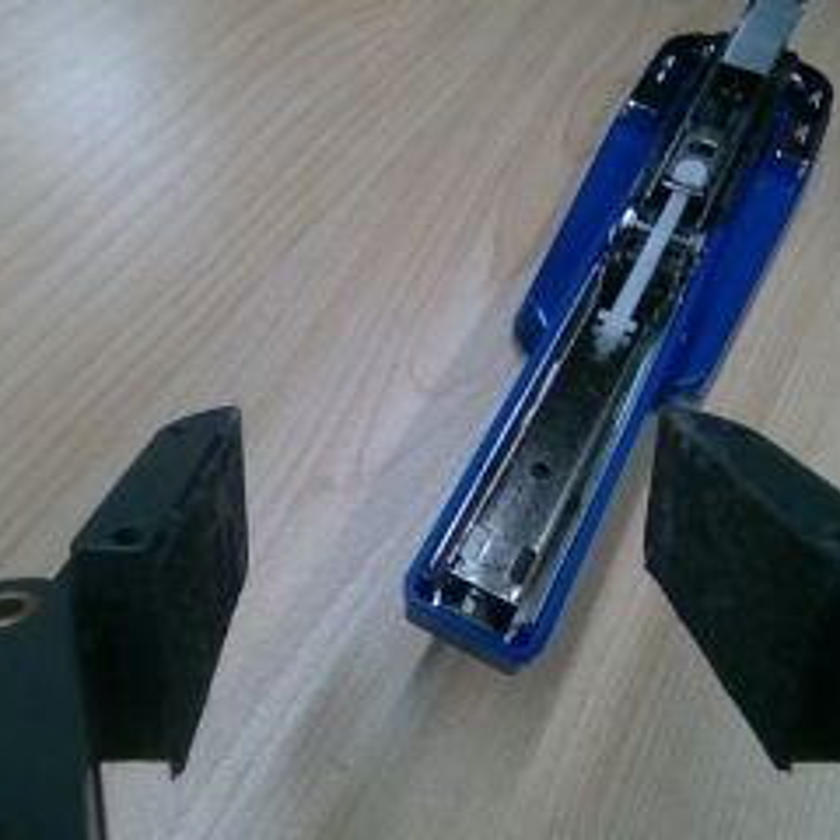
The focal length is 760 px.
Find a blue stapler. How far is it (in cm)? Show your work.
Position in the image: (694, 183)
Opposite edges: (535, 277), (714, 366)
Size in the image = √((714 − 535)² + (366 − 277)²) = 200 px
Real size ≈ 4.8 cm
Distance = focal length × real size ÷ size in the image = 760 × 4.8 ÷ 200 = 18.2 cm
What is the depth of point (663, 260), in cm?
16.9
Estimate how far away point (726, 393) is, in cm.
18.7
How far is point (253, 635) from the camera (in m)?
0.157
